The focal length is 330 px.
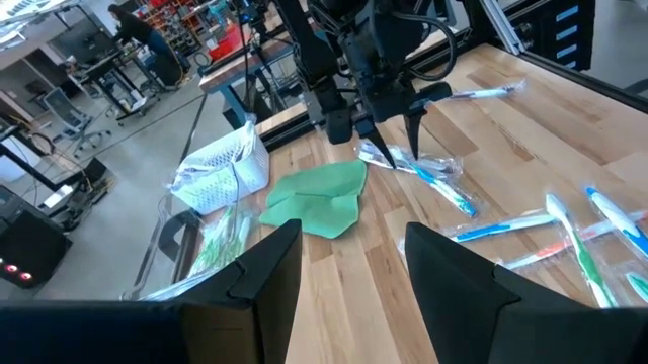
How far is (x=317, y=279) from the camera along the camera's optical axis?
1.511 ft

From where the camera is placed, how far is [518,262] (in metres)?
0.353

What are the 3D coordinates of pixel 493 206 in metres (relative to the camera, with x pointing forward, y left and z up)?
(0.418, -0.215, -0.028)

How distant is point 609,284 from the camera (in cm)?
29.6

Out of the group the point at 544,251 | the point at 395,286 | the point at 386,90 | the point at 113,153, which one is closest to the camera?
the point at 544,251

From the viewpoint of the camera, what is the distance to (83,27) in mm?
4300

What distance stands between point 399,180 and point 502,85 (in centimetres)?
26.9

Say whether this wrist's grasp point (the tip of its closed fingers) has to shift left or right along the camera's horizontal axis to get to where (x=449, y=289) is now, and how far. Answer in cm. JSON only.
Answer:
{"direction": "right", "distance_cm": 1.9}

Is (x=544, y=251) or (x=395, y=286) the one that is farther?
(x=395, y=286)

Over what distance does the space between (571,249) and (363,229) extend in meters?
0.250

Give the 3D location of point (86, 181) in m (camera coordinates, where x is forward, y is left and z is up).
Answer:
(3.538, 2.609, 0.034)

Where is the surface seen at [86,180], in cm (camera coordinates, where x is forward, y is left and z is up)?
(354.0, 261.1, 4.5)

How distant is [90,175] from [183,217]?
12.277 ft

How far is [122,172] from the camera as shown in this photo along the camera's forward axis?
373.3 centimetres

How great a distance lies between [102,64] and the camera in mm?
4415

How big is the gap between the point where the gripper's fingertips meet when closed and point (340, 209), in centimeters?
42.2

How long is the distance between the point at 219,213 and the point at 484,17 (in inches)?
27.03

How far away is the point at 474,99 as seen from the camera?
1.940 feet

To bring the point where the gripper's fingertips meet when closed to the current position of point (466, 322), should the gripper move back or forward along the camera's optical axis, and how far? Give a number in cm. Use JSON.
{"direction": "back", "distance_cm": 4.0}

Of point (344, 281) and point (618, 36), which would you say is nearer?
point (344, 281)

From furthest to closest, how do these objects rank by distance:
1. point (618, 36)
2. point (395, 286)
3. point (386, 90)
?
1. point (618, 36)
2. point (386, 90)
3. point (395, 286)

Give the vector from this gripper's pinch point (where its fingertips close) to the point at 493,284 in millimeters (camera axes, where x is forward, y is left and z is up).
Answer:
(-45, -23, -1)

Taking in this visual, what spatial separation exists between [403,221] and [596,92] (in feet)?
1.140

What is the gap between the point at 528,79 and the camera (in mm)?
566

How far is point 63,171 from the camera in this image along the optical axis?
365.1 centimetres

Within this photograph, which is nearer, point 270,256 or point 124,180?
point 270,256

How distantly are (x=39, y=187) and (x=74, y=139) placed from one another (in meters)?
1.355
